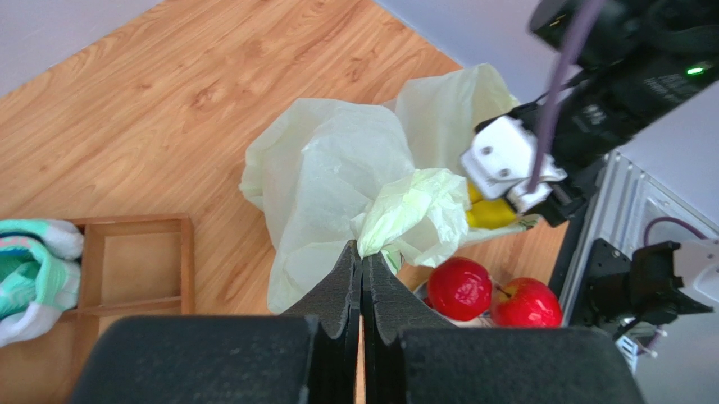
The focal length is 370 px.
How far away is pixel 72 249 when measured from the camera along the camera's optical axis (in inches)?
12.83

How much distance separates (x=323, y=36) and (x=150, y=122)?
0.978ft

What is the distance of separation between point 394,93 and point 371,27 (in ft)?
0.466

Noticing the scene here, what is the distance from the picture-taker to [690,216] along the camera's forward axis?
2.272 feet

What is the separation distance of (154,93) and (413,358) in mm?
543

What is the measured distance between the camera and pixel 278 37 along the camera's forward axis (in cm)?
56.5

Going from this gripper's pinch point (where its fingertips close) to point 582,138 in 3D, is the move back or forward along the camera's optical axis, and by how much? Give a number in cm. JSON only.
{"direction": "forward", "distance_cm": 12.8}

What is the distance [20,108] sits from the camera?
41.8 cm

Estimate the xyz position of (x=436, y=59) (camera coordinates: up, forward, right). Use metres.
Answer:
(0.261, 0.649, 0.128)

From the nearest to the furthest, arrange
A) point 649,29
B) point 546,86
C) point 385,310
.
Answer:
point 385,310 < point 649,29 < point 546,86

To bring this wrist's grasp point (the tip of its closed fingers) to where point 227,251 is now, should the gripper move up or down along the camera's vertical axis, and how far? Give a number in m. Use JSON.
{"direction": "down", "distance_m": 0.035}

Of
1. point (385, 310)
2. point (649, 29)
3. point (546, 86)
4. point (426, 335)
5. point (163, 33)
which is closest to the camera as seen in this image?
point (426, 335)

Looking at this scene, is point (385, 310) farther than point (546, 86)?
No

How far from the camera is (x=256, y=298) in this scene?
0.416 meters

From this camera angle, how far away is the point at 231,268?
42.0 cm

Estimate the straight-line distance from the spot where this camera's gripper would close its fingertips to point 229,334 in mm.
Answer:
117

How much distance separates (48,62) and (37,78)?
0.076 ft

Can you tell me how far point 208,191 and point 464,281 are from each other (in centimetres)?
32.3

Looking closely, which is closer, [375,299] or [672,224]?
[375,299]

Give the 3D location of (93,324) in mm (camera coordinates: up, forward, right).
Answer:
(-115, 349, -262)

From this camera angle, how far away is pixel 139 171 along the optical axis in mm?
430

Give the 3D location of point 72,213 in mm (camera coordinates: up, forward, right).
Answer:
(-9, 393, -318)

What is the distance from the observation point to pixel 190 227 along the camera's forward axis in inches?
15.79

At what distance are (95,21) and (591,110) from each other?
567 mm

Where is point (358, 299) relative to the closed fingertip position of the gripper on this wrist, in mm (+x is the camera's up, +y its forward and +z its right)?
(-5, -57, -1)

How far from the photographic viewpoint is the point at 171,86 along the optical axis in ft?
1.581
